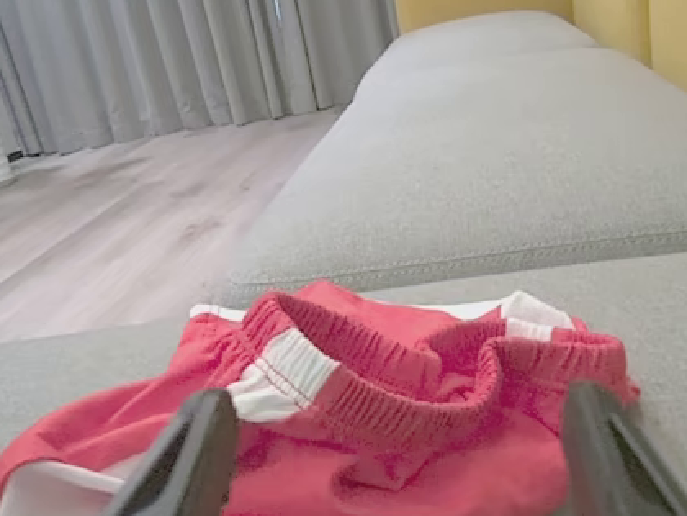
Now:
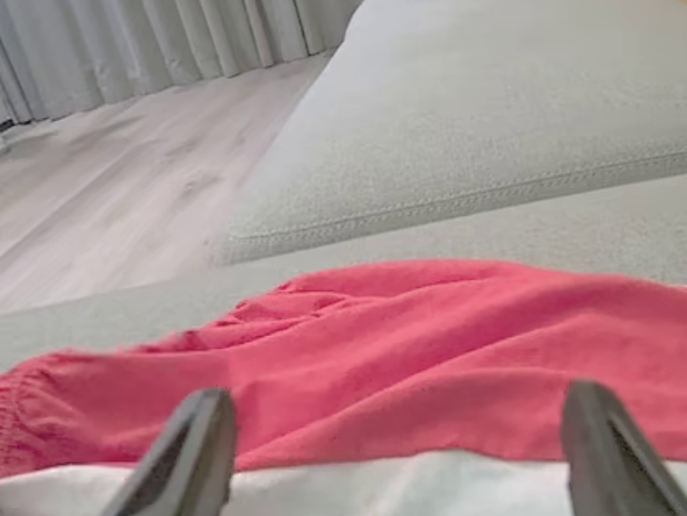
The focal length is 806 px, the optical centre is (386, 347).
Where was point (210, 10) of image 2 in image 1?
[224, 60]
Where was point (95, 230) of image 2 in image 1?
[95, 265]
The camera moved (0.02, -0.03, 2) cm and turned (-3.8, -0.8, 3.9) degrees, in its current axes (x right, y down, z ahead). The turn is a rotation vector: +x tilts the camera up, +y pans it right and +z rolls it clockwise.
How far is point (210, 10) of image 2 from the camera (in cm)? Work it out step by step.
Same point in image 1: (224, 60)
Lens distortion: small
With the camera's turn undone = (224, 60) rotated by (3.8, 0.8, -3.9) degrees = (210, 11)
Parallax in y = 11 - 10 = 1 px, too small to triangulate
Estimated depth: about 366.2 cm
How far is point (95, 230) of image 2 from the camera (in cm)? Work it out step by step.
Same point in image 1: (95, 265)
Lens distortion: small
With the camera's turn undone = (95, 265) rotated by (3.8, 0.8, -3.9) degrees = (99, 231)
Parallax in x = 99 - 95 = 4 px, too small to triangulate
Estimated depth: about 206.0 cm
